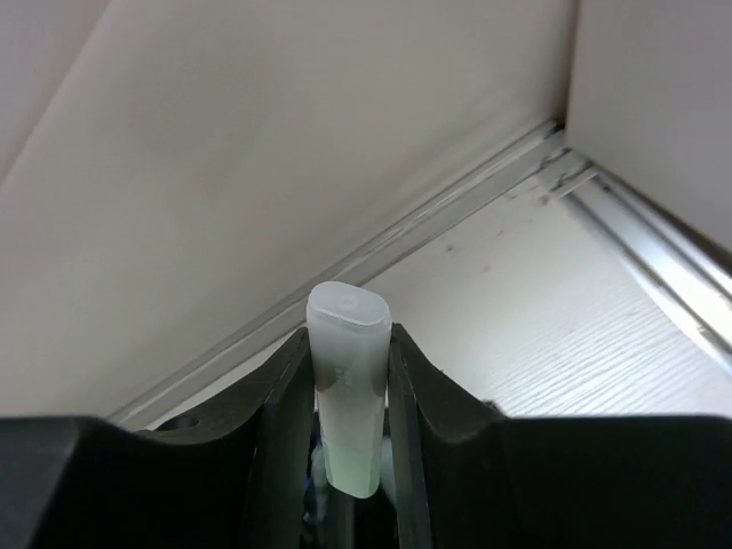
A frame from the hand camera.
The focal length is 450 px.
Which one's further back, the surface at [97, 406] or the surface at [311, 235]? the surface at [97, 406]
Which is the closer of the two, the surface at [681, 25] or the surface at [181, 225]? the surface at [681, 25]
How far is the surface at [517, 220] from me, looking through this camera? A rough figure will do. around 44 centimeters
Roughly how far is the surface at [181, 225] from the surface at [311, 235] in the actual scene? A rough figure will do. around 13 centimeters
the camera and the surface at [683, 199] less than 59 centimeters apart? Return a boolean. true
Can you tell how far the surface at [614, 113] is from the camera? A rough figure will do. around 39 centimeters
